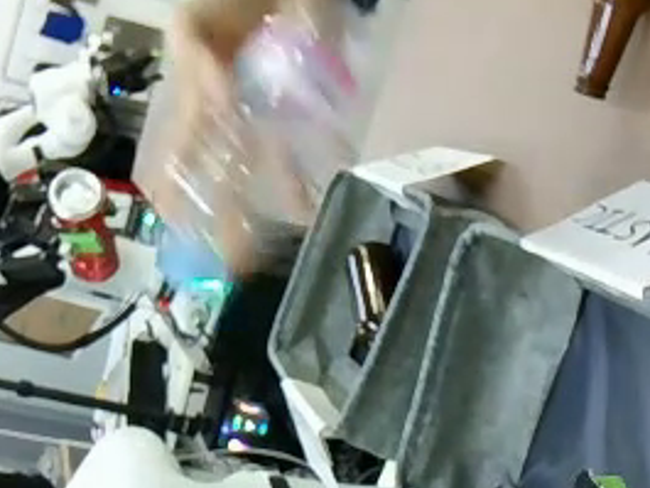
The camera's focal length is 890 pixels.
The picture puts pixel <459, 273> at a depth of 64.2 cm.
Of pixel <555, 236> and pixel <521, 84>, nearest the camera position is pixel <555, 236>.
The range offset of pixel <457, 101> beyond pixel <420, 329> is 18.9 cm.
The range from the camera to pixel <420, 185> is 77.3 cm.
